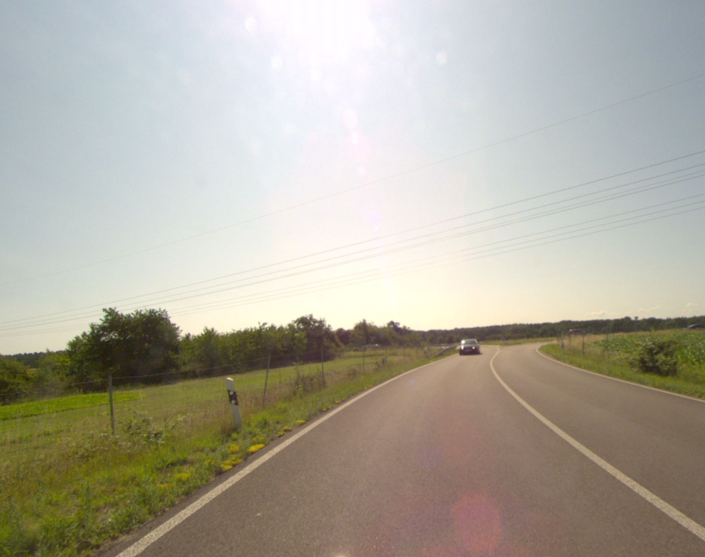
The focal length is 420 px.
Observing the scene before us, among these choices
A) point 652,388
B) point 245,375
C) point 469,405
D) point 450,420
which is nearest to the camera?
point 450,420

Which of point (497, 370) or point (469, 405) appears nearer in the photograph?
point (469, 405)

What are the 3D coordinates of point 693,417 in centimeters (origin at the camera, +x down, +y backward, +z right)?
(277, -762, 701)

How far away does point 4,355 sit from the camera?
33.4 m

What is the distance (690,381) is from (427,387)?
826cm

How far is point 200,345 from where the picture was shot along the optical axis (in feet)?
173

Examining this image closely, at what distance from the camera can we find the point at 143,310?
148 ft

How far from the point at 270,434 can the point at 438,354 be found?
27.9m

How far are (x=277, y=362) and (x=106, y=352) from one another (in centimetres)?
2214

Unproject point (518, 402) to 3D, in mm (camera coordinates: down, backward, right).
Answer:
(3112, -10134, 4288)

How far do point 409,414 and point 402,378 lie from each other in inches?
329

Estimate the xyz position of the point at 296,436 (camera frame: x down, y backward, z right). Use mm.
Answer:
(2808, -7421, -975)

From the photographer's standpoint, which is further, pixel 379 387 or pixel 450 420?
pixel 379 387

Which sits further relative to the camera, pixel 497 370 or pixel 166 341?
pixel 166 341

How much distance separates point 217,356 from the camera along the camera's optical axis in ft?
161

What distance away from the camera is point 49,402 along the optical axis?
27.2m

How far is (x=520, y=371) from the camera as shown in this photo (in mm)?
18882

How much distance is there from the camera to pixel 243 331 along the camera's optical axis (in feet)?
178

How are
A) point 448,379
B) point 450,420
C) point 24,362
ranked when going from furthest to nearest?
point 24,362, point 448,379, point 450,420

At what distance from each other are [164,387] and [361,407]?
30.3 metres

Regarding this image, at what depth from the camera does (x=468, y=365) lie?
23.8m

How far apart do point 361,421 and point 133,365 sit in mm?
36520

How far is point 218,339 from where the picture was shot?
50.0 metres
